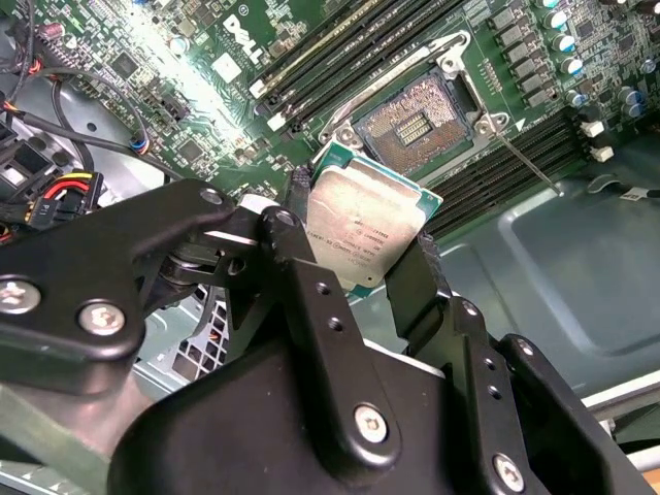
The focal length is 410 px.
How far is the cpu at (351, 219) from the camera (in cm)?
15.7
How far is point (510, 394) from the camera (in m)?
0.089
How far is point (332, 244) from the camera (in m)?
0.154
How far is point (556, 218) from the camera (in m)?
0.265
